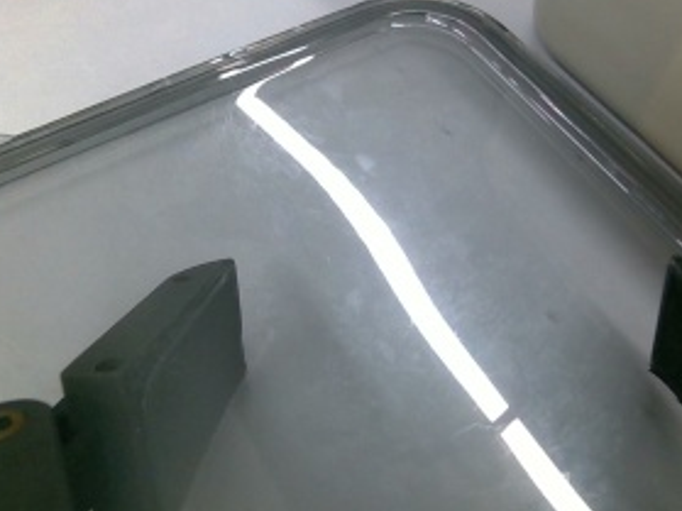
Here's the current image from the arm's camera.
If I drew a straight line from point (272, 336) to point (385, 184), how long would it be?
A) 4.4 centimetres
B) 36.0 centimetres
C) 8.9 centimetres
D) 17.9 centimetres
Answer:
A
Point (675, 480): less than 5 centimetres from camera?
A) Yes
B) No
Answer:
B
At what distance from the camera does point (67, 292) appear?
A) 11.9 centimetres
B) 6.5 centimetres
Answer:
A
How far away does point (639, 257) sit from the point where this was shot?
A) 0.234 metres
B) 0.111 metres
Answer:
B
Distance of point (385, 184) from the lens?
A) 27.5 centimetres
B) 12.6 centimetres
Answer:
B
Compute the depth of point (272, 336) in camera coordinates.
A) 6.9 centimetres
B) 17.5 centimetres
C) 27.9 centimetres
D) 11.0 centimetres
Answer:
D
